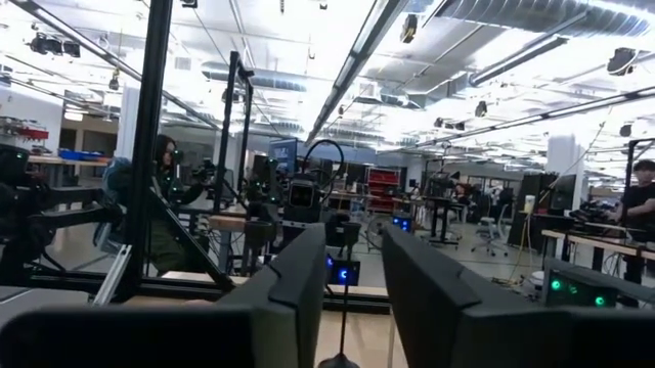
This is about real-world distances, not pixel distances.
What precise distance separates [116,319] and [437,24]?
4.16 m

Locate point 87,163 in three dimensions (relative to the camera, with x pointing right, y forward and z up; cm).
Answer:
(-331.7, 457.5, 25.8)

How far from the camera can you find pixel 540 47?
3.42 m

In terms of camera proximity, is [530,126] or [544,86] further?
[530,126]

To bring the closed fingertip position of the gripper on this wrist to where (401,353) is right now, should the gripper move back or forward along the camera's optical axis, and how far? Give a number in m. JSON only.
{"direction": "forward", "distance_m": 0.479}

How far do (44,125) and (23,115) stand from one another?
257mm

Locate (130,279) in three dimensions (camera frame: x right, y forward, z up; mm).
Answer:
(-427, 718, -214)

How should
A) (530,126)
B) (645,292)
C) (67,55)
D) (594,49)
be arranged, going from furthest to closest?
(530,126), (67,55), (594,49), (645,292)

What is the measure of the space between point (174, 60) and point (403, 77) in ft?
11.33

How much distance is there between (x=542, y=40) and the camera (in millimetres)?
3381

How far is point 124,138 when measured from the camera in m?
4.25

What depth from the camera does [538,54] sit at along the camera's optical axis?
3.51m

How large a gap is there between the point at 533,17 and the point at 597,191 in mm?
2767

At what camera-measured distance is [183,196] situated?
220.0cm

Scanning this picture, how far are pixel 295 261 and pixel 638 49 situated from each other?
14.191ft

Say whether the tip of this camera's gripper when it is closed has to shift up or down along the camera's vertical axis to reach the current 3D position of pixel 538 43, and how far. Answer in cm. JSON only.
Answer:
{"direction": "up", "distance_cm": 145.4}

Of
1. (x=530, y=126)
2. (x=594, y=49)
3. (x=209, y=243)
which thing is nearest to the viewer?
(x=209, y=243)

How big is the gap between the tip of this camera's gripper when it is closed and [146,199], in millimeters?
740

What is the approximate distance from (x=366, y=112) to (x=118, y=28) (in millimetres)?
3716

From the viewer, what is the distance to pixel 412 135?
569.7 cm

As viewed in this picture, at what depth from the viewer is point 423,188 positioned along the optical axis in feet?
18.95

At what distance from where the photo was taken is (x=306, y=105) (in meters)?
5.44

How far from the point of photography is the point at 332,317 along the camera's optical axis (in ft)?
2.35

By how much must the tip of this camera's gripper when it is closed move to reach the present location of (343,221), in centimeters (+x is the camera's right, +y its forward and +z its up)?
(2.1, 49.6, -5.4)

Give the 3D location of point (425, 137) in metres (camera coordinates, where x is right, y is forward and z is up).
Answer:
(1.703, 5.696, 0.760)

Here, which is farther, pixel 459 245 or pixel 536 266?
pixel 459 245
